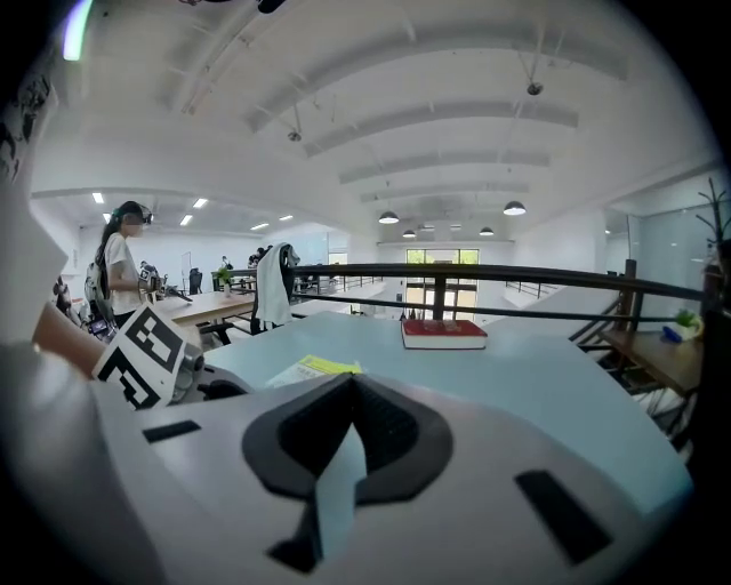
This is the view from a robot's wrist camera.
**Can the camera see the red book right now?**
yes

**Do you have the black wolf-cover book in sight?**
no

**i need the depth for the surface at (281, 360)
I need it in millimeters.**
roughly 450 mm

